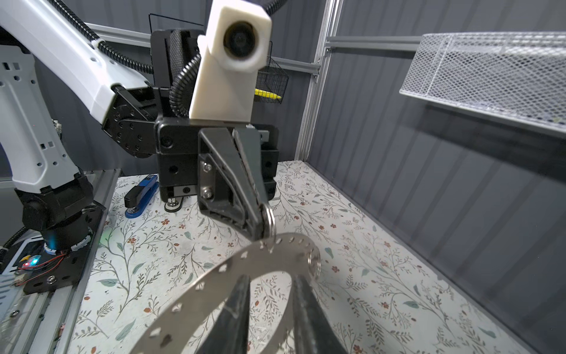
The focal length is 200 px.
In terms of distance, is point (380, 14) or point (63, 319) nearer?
point (63, 319)

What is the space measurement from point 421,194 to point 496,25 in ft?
1.17

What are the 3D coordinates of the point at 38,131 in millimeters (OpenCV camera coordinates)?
(-361, -58, 305)

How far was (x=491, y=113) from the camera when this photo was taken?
1.031 feet

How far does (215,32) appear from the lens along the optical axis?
0.11 meters

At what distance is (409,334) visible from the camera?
0.36 m

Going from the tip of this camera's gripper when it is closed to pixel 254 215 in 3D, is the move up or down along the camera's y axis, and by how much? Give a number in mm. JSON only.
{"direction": "up", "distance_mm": 29}

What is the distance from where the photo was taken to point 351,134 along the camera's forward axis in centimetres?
72.5

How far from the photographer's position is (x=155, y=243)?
44.4cm

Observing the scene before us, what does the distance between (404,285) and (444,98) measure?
374 millimetres

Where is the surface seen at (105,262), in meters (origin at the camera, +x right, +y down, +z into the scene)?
(-0.330, 0.167, 0.391)

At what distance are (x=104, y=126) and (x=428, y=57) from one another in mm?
563

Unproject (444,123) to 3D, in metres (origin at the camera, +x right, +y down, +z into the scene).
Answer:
(0.414, -0.110, 0.476)

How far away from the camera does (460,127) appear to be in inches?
17.78

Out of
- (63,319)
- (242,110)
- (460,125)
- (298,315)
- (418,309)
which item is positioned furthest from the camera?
(460,125)

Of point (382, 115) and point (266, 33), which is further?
point (382, 115)

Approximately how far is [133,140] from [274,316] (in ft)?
1.12

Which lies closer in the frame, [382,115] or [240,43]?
[240,43]

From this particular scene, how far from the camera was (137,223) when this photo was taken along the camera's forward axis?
1.594 feet

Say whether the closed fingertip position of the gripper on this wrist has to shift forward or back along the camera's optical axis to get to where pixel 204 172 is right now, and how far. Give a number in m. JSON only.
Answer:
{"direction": "forward", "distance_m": 0.054}

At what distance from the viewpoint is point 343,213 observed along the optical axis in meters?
0.64

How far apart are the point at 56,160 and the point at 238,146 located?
38.7 centimetres

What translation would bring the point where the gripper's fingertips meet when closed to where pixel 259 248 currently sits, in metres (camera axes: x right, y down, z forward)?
(-0.006, -0.015, 0.004)

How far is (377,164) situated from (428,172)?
0.484 ft

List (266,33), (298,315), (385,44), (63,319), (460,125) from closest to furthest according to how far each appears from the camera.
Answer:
(298,315) < (266,33) < (63,319) < (460,125) < (385,44)

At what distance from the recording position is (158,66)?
0.680 ft

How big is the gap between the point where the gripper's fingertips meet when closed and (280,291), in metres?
0.34
